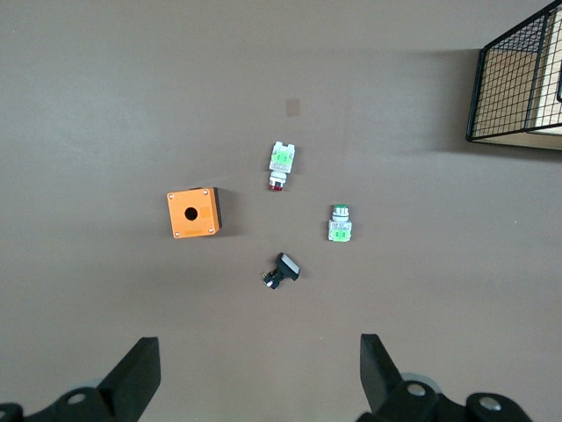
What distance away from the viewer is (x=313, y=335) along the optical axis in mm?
655

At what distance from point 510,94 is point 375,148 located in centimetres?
21.4

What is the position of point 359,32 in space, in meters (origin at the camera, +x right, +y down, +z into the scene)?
(0.130, -0.314, 0.581)

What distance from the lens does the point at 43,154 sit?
2.025 feet

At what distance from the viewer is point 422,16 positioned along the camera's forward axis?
1.890 ft

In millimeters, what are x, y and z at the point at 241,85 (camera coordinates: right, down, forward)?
(-73, -226, 596)

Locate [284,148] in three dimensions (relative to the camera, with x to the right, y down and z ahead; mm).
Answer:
(2, -115, 587)

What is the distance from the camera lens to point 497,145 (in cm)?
60.2

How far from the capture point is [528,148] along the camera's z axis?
60.2 cm

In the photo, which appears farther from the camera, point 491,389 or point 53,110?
point 491,389

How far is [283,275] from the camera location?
624 millimetres

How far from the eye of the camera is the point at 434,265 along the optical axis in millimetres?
633

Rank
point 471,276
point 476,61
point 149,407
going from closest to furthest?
point 476,61 → point 471,276 → point 149,407

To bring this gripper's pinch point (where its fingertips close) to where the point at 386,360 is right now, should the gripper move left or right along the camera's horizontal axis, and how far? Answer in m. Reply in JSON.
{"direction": "right", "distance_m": 0.048}

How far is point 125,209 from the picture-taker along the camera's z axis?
2.061 ft

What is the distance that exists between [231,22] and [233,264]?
427 millimetres

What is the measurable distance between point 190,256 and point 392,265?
376 mm

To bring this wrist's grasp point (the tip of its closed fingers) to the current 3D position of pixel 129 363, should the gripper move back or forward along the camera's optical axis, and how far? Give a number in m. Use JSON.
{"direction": "back", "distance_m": 0.039}

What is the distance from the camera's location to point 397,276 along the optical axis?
2.089 ft

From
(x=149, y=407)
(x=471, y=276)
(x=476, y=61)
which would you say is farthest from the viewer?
(x=149, y=407)

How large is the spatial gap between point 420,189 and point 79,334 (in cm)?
70.9

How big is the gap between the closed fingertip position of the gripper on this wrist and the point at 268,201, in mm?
467

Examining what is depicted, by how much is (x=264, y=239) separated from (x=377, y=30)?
16.34 inches

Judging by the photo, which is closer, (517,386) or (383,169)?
(383,169)

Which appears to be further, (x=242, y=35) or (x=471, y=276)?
(x=471, y=276)

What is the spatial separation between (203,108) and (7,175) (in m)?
0.386

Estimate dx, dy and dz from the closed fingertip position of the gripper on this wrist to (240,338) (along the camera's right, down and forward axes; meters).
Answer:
(-0.074, 0.176, 0.494)
